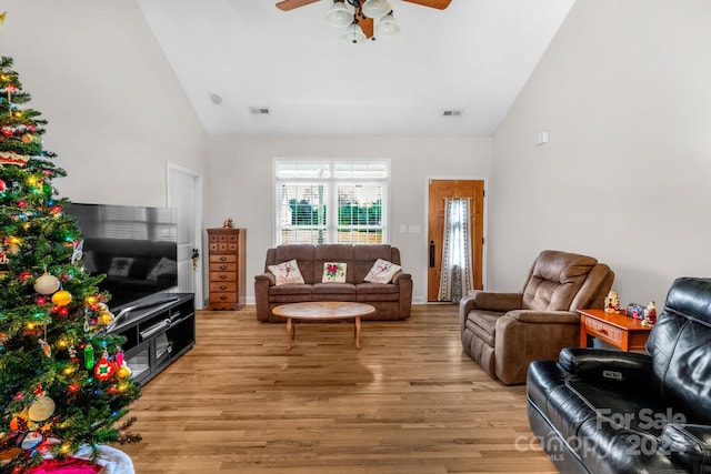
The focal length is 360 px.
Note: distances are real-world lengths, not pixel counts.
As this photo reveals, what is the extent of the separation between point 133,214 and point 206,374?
1.49m

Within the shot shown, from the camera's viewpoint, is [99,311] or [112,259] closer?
[99,311]

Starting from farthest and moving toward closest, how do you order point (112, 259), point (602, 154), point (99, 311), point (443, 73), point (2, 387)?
1. point (443, 73)
2. point (602, 154)
3. point (112, 259)
4. point (99, 311)
5. point (2, 387)

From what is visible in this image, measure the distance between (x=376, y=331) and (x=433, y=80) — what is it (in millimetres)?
3288

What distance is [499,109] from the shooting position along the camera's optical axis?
203 inches

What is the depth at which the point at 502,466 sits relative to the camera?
1.93 metres

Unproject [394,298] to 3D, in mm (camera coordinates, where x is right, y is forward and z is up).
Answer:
(525, 4766, -814)

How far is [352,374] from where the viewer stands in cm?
308

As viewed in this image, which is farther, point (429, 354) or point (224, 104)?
point (224, 104)

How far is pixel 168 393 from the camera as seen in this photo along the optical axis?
108 inches

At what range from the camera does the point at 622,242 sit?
312 cm

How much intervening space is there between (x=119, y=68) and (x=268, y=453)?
3546 mm

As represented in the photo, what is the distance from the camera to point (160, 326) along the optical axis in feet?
10.0

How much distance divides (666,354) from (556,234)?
2314 millimetres

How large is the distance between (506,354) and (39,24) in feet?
13.5

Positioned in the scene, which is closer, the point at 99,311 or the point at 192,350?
the point at 99,311

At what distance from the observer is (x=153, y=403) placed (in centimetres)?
260

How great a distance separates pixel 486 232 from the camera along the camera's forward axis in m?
5.78

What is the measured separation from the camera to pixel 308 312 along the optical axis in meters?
3.70

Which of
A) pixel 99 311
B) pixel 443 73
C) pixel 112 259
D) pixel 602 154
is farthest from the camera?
pixel 443 73

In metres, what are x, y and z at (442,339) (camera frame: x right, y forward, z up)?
(0.98, 4.03, -1.15)

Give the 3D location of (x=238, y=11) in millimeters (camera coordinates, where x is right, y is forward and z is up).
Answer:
(-1217, 3713, 2341)

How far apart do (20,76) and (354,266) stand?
400cm
